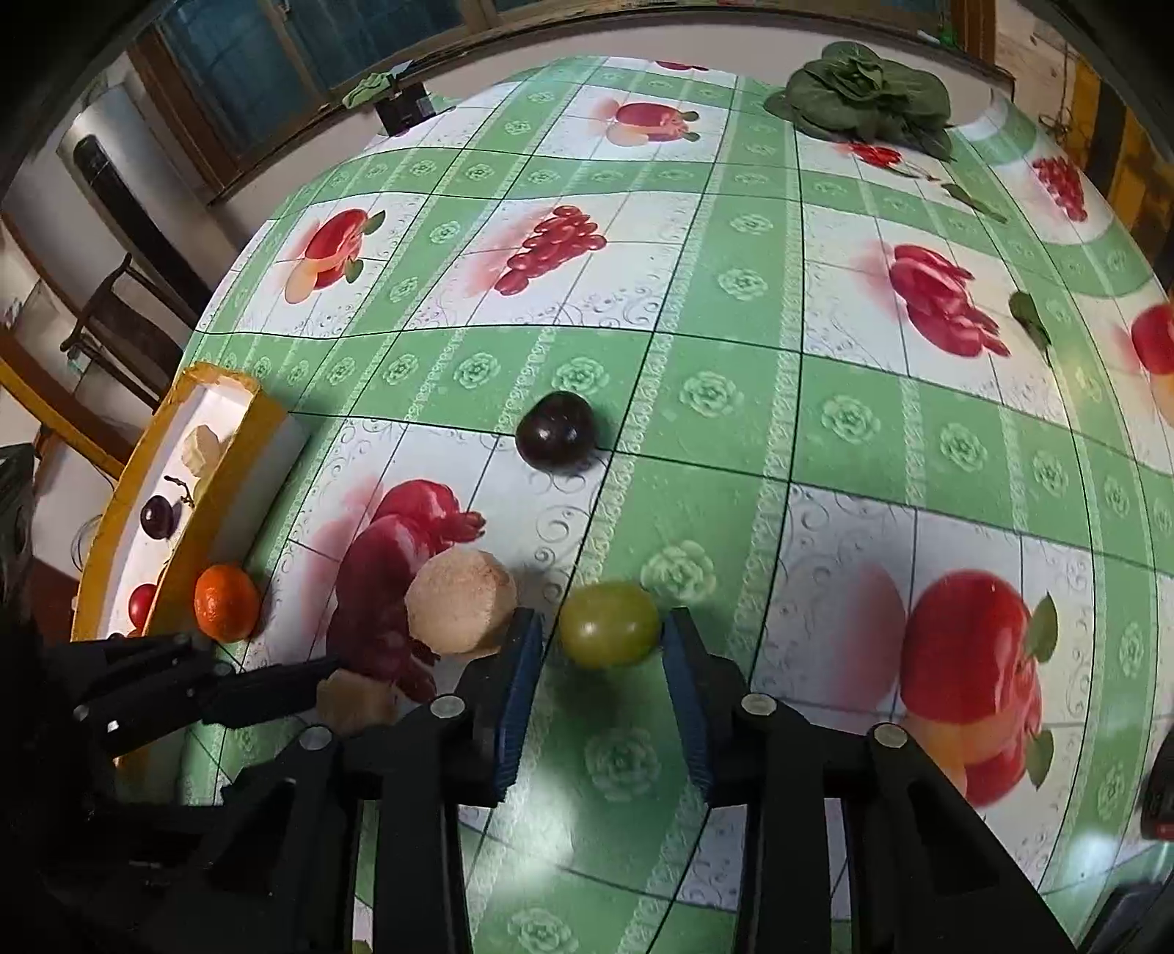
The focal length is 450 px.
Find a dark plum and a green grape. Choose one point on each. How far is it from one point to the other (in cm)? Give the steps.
Dark plum: pixel (555, 438), depth ~ 14.3 cm
Green grape: pixel (608, 623), depth ~ 11.2 cm
Difference across the image ~ 5.4 cm
Depth difference = 14.3 - 11.2 = 3.1 cm
Total distance = sqrt(difference across the image**2 + depth difference**2) = sqrt(5.4**2 + 3.1**2) = 6.2 cm
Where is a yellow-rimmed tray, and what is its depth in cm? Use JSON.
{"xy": [227, 470], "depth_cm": 15.5}
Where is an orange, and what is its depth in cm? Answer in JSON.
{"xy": [225, 601], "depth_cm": 14.2}
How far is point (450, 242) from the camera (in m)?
0.26
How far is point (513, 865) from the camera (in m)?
0.10
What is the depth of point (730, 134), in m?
0.27
